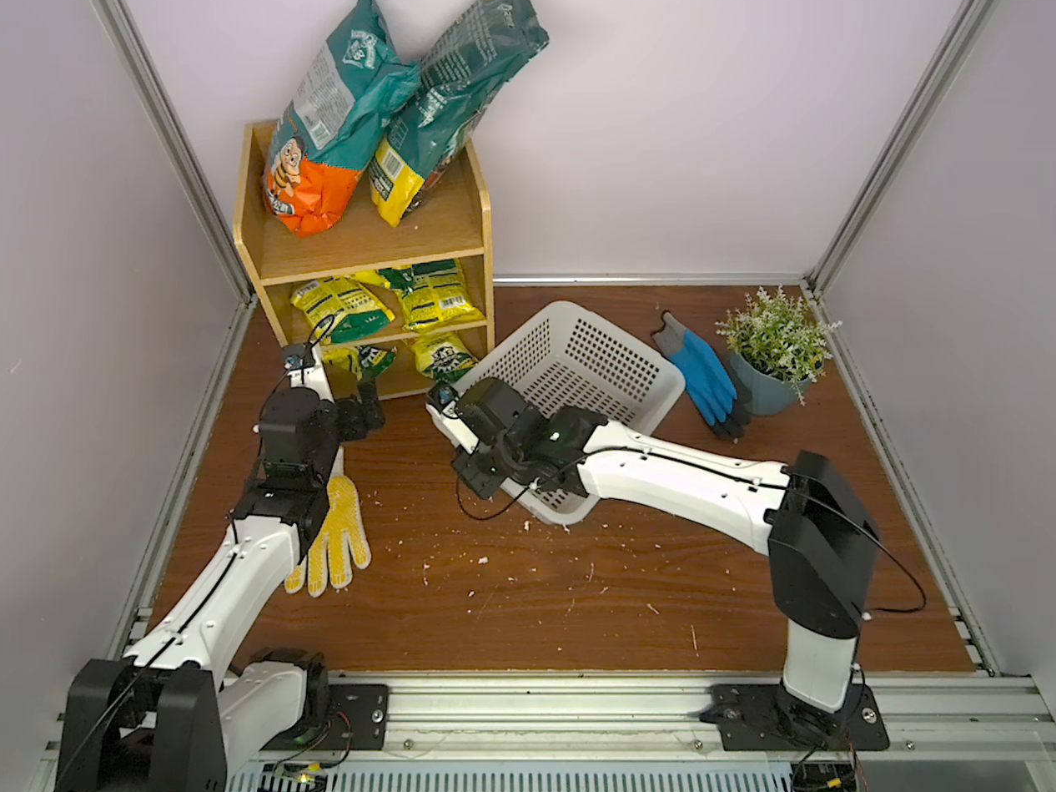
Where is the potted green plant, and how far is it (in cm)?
(778, 347), 91.4 cm
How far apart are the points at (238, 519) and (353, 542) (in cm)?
32.2
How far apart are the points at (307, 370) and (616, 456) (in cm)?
38.4
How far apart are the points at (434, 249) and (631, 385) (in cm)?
42.1
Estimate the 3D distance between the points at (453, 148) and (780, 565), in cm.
59.0
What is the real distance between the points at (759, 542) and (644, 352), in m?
0.533
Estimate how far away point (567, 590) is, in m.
0.848
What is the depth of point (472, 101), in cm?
75.5
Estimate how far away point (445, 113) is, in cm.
75.6
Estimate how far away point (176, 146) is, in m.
0.999
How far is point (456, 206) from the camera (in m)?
0.885
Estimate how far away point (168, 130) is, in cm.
97.9
